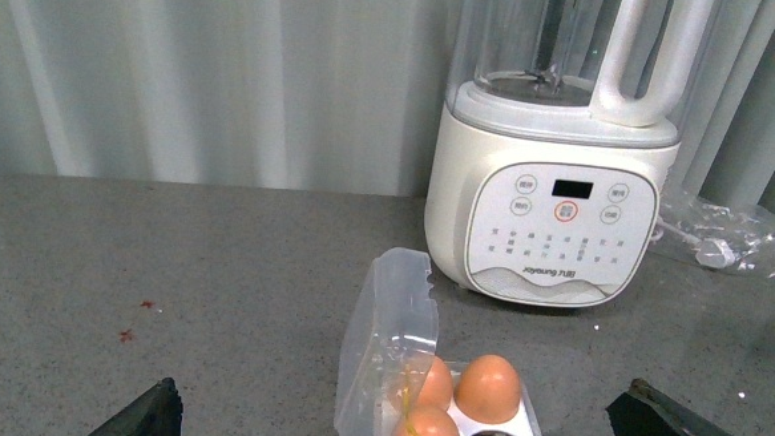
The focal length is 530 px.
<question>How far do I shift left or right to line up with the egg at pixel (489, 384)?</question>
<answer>Right: 8 centimetres</answer>
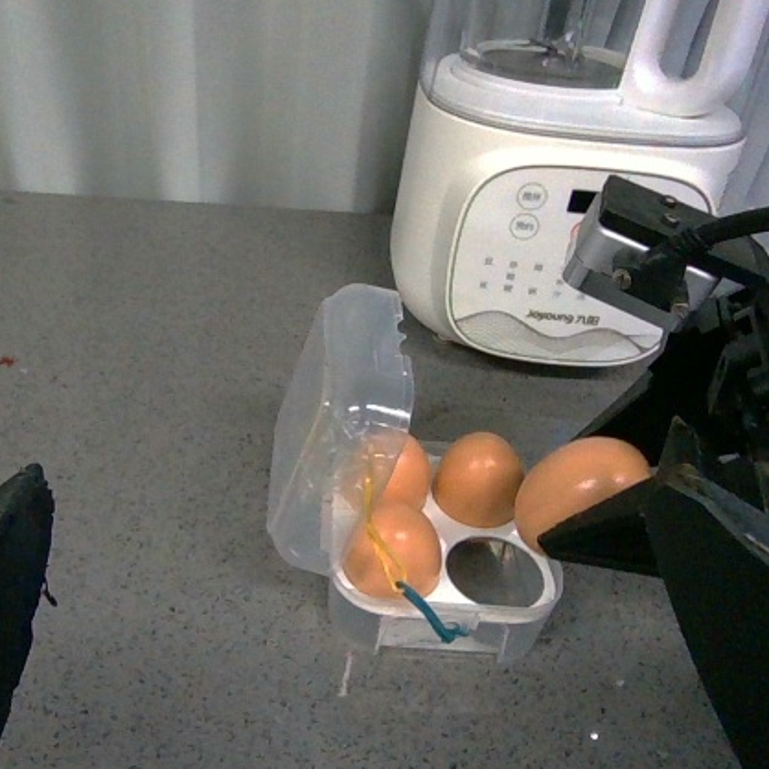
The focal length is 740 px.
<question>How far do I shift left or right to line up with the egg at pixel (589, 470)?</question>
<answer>Right: 10 centimetres</answer>
